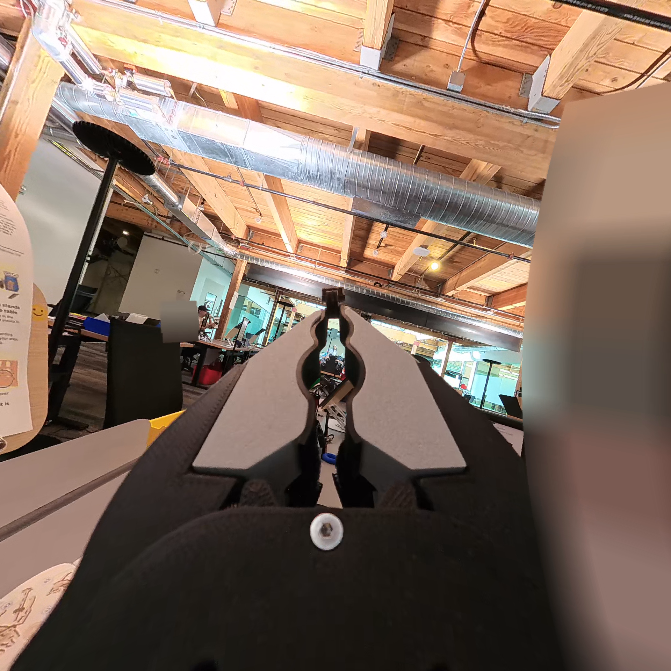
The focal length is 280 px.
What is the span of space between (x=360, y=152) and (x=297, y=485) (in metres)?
2.685

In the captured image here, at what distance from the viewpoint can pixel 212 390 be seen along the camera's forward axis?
0.280 ft

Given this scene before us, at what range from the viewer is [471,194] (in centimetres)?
246.3

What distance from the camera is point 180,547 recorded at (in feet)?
0.158

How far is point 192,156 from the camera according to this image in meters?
4.106

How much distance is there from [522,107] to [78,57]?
11.458 ft

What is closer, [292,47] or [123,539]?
[123,539]

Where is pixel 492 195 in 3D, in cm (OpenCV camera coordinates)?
(138.1, -122.5, 247.0)

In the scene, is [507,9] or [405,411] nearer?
[405,411]

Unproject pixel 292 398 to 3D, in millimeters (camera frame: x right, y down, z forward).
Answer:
(-13, 19, 82)

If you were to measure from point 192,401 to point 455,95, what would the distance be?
411.0 cm

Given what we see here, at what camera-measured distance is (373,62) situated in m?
2.019

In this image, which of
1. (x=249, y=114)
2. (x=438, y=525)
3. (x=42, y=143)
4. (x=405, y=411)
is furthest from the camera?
(x=42, y=143)

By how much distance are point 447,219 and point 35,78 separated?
136.38 inches

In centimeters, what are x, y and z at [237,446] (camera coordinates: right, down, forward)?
(-2.4, 2.7, 6.9)

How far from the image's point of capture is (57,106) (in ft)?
8.296

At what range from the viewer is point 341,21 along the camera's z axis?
210.1 cm

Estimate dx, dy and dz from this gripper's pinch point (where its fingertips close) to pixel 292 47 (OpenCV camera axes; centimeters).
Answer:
(-31.0, -207.9, 189.2)

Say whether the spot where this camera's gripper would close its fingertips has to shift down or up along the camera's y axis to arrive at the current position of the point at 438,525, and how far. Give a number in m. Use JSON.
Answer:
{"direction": "down", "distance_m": 0.049}

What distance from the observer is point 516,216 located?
2507 mm

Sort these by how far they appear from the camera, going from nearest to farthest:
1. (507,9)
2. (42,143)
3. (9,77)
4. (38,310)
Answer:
(38,310)
(507,9)
(9,77)
(42,143)

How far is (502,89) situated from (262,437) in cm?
302.3

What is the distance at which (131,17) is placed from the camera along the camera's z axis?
208.2 cm

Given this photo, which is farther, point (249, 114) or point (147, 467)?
point (249, 114)

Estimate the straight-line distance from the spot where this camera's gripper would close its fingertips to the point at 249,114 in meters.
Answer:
3.673

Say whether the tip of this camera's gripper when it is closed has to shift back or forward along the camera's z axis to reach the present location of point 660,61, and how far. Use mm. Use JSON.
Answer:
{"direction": "forward", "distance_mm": 1649}

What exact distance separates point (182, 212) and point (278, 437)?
558.9 centimetres
